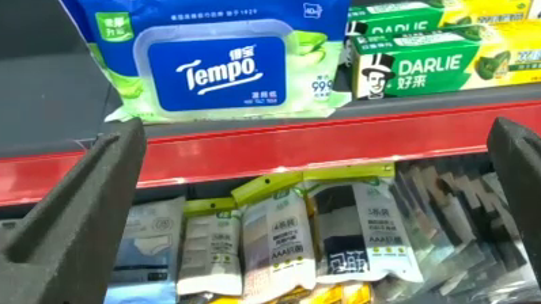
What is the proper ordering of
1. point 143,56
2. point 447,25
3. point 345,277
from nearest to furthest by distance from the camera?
point 143,56 < point 447,25 < point 345,277

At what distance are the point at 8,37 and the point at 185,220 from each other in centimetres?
41.2

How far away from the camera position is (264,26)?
32.5 cm

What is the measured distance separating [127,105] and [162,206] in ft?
1.506

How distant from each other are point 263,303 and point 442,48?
0.505 meters

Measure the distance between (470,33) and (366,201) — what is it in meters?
0.375

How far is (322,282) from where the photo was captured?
70.5cm

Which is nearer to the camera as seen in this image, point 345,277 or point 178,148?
point 178,148

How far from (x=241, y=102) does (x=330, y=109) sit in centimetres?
8.1

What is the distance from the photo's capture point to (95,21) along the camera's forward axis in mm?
306

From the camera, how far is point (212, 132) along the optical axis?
370 mm

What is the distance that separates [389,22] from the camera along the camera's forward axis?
419 mm

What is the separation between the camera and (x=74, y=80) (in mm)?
434

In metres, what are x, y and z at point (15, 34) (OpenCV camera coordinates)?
(-0.279, -0.129, 0.489)

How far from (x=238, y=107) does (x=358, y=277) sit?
0.407 metres

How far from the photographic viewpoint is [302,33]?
1.100ft

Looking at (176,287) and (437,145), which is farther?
(176,287)

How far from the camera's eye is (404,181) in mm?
778

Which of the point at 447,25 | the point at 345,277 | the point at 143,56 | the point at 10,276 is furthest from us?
the point at 345,277

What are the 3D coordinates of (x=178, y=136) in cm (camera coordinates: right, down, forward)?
(-7.5, -1.3, 36.8)

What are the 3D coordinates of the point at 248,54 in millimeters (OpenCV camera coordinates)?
(-17, -73, 333)

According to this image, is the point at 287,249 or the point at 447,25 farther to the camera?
the point at 287,249

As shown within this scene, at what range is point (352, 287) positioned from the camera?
27.81 inches
